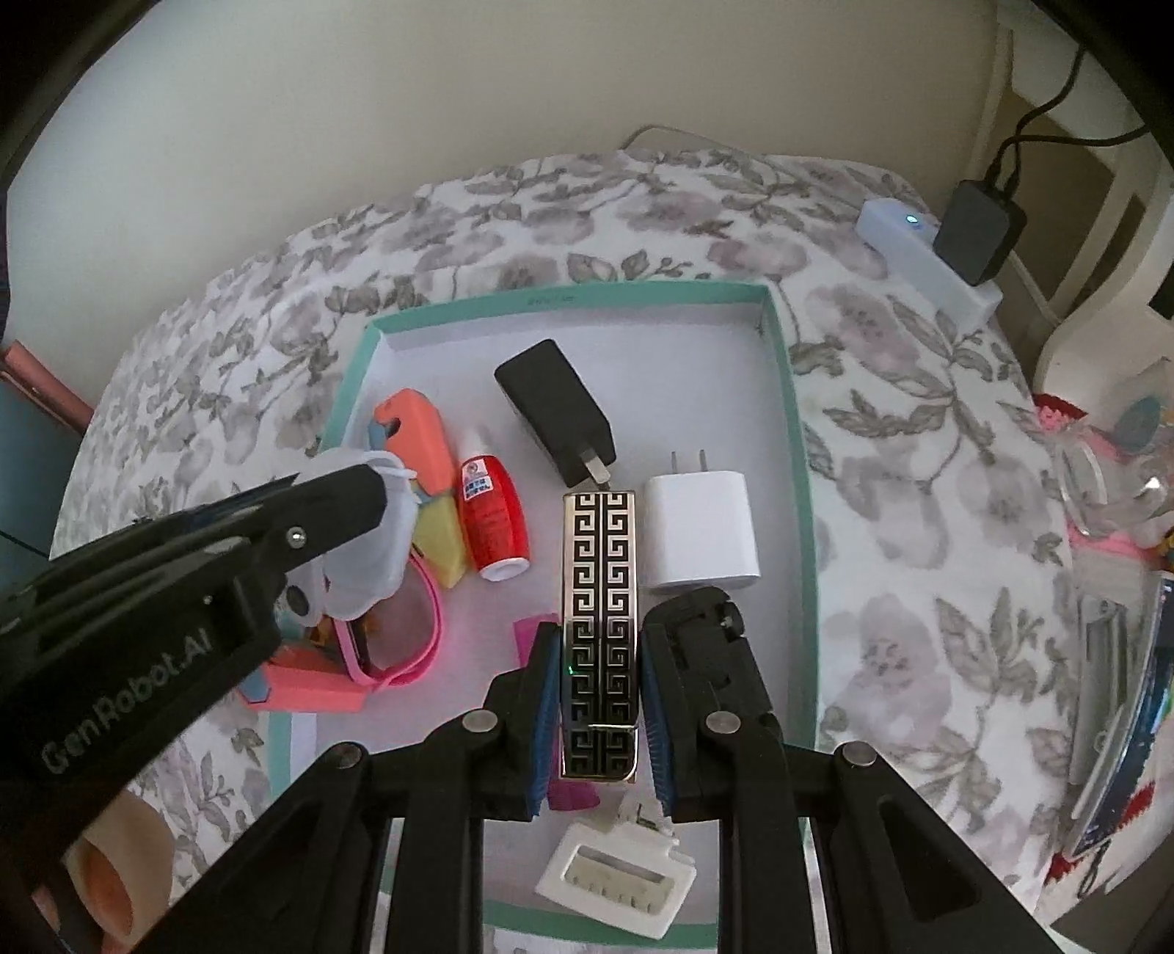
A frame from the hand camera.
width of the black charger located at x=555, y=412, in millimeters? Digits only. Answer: 27
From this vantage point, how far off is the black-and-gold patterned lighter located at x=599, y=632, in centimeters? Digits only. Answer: 11.3
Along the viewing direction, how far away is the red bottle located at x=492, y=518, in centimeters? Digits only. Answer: 18.5
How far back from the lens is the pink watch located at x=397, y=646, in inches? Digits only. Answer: 7.5
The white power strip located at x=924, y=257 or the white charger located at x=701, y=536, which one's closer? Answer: white charger
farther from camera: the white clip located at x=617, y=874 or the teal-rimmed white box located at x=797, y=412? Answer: teal-rimmed white box
